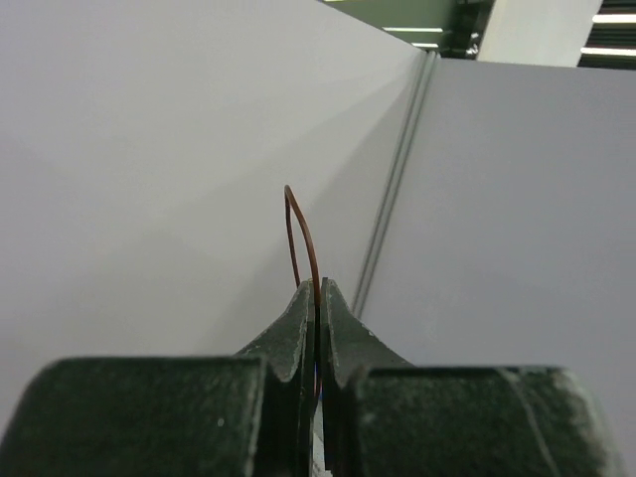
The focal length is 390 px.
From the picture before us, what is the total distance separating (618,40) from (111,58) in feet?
11.516

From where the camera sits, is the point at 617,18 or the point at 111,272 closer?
the point at 111,272

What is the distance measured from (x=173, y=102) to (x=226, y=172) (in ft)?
0.489

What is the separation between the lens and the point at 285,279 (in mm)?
898

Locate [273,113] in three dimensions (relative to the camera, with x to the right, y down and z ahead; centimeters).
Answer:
(-9.3, -23.5, 72.4)

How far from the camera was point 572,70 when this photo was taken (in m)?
0.694

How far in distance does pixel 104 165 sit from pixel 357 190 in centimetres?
54.4

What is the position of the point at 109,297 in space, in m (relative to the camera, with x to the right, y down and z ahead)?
(-0.363, 0.098, 0.656)

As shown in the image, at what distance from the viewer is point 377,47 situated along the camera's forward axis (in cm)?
81.5

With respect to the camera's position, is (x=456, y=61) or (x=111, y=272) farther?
(x=456, y=61)

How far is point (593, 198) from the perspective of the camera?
0.671 meters

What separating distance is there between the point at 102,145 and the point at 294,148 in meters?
0.345

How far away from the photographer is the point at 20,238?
544 mm

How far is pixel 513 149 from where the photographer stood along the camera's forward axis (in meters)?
0.772

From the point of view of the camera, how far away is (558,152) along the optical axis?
2.332 ft

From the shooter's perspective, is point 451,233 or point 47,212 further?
point 451,233

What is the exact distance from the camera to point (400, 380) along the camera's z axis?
3.3cm

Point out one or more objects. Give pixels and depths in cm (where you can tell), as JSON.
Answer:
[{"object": "pale wall", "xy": [149, 149], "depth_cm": 61.0}, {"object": "brown cable", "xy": [303, 229]}]
